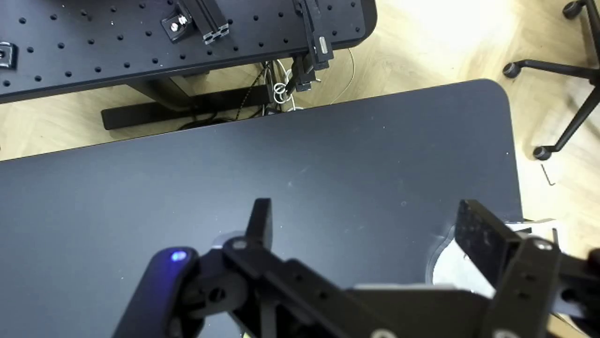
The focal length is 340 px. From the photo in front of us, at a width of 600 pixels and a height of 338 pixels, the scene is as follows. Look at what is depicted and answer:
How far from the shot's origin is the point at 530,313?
76 mm

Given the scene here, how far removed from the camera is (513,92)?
60.77 inches

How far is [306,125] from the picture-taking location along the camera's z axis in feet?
1.918

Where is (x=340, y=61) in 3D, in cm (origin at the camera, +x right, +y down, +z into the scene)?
(15.8, -44.7, 140.4)

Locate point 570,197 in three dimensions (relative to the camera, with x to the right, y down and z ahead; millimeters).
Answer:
(1266, 126, 1625)

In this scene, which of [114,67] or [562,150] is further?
[562,150]

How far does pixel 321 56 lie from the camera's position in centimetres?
47.3

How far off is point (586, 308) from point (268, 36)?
18.30 inches

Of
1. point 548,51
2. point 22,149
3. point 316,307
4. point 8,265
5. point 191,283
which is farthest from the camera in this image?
point 548,51

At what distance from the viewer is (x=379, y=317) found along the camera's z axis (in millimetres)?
76

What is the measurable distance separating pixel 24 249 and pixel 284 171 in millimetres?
411

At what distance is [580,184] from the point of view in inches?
64.16

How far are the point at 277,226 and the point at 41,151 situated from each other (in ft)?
3.652

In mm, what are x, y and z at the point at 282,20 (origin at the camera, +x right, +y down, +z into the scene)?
(-27, -214, 491)

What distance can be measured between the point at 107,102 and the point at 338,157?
3.309 ft

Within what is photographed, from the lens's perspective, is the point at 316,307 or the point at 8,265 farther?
the point at 8,265

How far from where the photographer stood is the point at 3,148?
3.891 feet

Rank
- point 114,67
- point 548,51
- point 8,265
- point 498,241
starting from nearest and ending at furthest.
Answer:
point 498,241 → point 114,67 → point 8,265 → point 548,51

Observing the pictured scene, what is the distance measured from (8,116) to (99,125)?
0.291m

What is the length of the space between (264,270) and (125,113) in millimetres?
1289

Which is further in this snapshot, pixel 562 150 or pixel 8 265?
pixel 562 150

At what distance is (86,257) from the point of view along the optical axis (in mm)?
535

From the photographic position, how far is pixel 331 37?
0.514m
